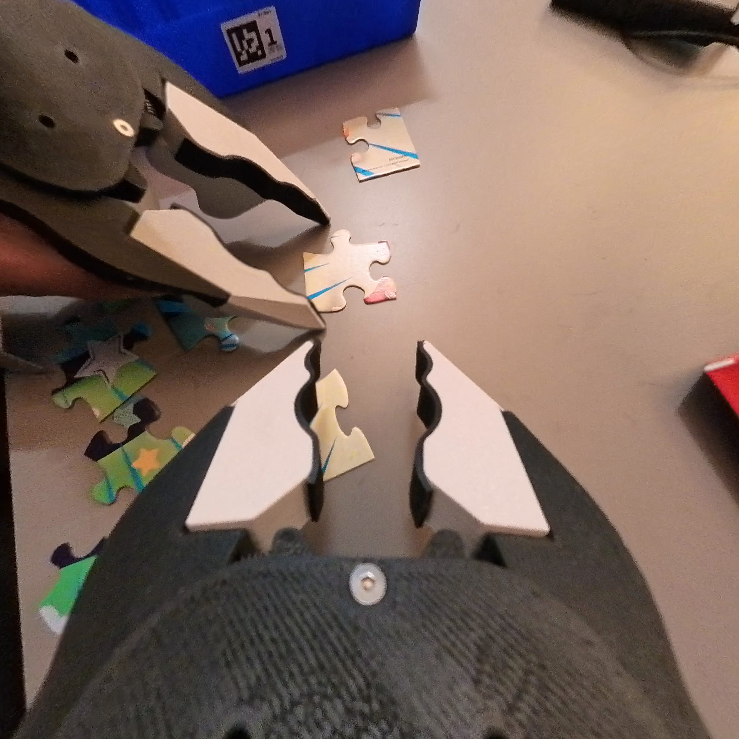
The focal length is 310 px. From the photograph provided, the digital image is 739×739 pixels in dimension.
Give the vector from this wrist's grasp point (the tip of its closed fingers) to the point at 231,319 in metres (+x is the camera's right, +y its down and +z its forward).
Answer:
(-0.090, -0.018, 0.048)

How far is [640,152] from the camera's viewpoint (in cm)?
22.3

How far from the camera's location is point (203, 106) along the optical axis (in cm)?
14.6

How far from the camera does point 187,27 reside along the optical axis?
206 millimetres

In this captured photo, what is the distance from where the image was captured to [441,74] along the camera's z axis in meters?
0.25

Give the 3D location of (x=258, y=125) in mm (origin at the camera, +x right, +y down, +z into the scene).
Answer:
(-88, -193, 245)

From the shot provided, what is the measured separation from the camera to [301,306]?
17.1cm

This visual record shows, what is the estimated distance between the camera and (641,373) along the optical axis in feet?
0.59

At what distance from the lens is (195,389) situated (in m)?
0.19

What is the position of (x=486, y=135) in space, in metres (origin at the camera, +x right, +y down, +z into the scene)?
(0.088, -0.176, 0.233)

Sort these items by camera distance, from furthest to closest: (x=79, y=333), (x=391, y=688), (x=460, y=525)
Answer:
(x=79, y=333) → (x=460, y=525) → (x=391, y=688)

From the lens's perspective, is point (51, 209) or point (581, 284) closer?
point (51, 209)

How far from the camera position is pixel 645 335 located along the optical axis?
187 millimetres

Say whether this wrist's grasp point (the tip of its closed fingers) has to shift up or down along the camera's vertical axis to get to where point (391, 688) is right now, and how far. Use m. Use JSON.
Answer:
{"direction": "down", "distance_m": 0.056}

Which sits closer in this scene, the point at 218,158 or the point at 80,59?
the point at 80,59

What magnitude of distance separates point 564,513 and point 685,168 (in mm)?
292

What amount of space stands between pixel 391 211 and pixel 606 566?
0.22m

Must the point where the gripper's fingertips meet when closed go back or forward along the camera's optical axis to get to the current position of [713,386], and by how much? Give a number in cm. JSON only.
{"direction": "forward", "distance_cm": 2.5}

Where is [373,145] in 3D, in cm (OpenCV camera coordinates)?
(0.3, -16.9, 23.4)

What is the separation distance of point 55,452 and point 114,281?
13.6 centimetres

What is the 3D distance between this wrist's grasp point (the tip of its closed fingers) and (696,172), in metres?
0.27

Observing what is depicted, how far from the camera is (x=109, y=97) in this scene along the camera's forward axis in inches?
4.47

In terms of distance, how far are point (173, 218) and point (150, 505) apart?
0.375ft

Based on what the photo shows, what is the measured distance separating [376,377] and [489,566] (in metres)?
0.14

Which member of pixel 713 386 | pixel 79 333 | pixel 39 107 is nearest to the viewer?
pixel 39 107

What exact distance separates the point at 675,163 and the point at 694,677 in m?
0.30

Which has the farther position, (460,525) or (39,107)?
(39,107)
